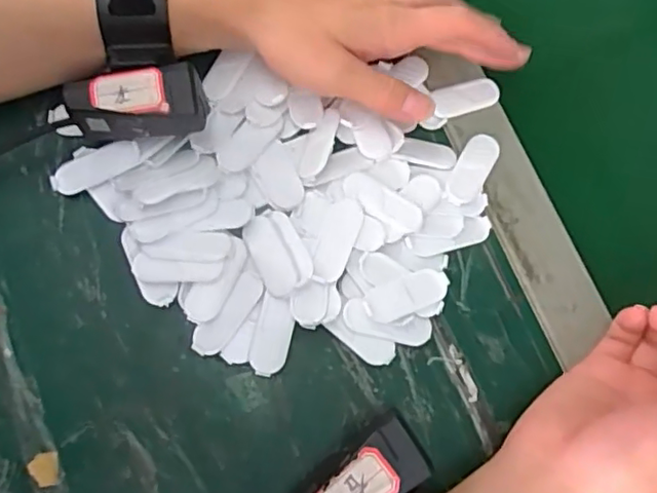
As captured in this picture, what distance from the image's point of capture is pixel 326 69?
32.2 cm

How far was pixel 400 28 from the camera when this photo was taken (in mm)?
332

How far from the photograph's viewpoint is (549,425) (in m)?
0.29

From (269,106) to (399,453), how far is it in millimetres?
203

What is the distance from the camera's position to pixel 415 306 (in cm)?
32.5

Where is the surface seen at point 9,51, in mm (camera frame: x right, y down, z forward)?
(-170, -104, 326)

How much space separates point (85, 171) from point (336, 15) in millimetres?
164

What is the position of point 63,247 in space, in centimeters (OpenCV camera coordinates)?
(-14.5, 0.0, 33.6)

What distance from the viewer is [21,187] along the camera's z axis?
0.34 meters

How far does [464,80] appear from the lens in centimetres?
37.9

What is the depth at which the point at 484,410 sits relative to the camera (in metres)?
0.33

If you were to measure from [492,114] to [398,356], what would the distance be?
0.530ft

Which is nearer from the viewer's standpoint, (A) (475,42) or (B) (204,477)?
(B) (204,477)

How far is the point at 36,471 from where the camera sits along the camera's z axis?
304mm

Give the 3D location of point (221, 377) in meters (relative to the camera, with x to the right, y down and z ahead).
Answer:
(-0.056, 0.069, 0.323)

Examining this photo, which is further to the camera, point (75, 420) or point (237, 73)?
point (237, 73)

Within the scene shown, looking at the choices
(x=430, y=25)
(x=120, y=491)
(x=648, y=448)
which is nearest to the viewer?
(x=648, y=448)

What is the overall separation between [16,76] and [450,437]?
30.3cm

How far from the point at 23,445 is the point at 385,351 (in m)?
0.19

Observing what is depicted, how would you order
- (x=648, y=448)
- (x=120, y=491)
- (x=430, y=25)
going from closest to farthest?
(x=648, y=448), (x=120, y=491), (x=430, y=25)

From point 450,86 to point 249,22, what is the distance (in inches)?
5.07

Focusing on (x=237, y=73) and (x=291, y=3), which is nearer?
(x=291, y=3)

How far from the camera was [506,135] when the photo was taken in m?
0.37
